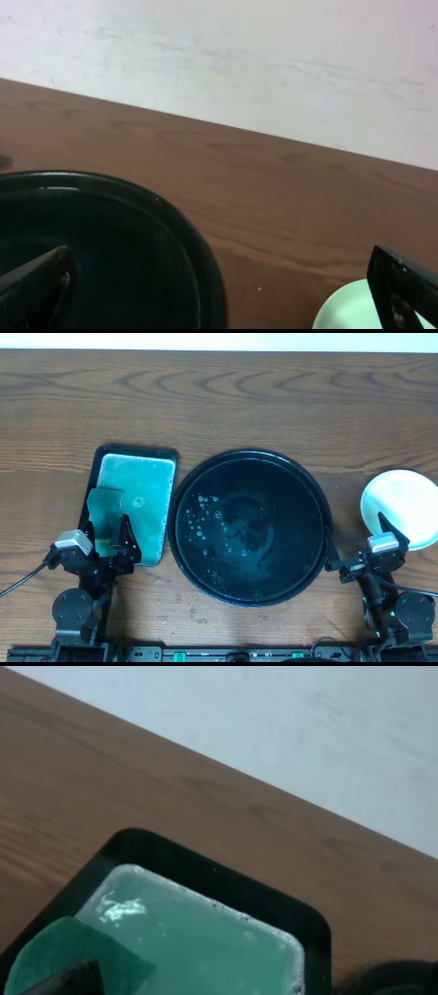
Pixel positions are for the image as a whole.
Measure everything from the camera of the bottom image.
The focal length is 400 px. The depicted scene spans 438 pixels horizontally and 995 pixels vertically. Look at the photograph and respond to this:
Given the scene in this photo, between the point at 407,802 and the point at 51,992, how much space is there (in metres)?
0.615

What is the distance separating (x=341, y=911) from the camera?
1.369ft

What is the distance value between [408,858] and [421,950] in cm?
21.1

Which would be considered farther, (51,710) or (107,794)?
(51,710)

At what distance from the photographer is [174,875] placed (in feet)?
1.114

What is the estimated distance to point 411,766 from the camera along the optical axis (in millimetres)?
567

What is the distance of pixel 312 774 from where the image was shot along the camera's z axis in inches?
23.32

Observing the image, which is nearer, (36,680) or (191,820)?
(191,820)

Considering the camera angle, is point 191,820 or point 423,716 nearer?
point 191,820

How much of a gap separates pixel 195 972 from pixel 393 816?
17.97 inches

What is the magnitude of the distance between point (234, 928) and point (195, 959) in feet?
0.156

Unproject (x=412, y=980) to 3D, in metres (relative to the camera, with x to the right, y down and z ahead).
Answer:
(0.178, 0.139, 0.350)

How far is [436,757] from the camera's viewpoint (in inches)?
21.92

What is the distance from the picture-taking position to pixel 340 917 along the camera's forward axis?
1.332ft

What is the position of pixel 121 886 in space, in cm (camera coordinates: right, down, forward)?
(-7.3, 4.3, 32.0)

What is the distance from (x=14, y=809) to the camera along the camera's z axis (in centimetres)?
35.9

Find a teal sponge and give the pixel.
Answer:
(63, 955)

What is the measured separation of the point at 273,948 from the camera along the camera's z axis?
324 mm
